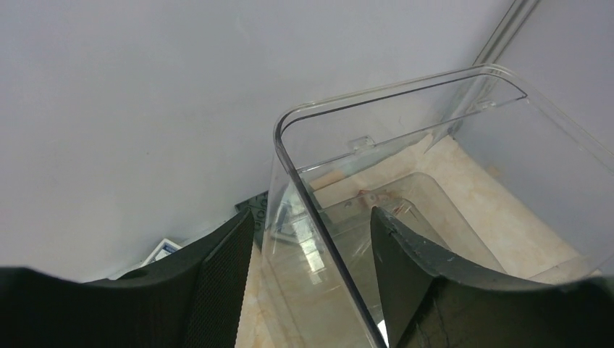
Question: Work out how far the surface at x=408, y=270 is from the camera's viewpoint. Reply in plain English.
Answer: The surface at x=408, y=270 lies at roughly 8.9 centimetres from the camera.

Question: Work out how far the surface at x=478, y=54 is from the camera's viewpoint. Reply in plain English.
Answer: The surface at x=478, y=54 lies at roughly 64.7 centimetres from the camera.

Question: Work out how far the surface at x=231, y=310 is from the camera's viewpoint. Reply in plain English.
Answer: The surface at x=231, y=310 lies at roughly 10.6 centimetres from the camera.

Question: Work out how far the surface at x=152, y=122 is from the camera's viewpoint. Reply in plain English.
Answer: The surface at x=152, y=122 lies at roughly 31.1 centimetres from the camera.

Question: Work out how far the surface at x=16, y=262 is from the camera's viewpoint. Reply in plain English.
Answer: The surface at x=16, y=262 lies at roughly 33.1 centimetres from the camera.

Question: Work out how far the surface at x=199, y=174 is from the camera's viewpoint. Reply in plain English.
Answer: The surface at x=199, y=174 lies at roughly 40.8 centimetres from the camera.

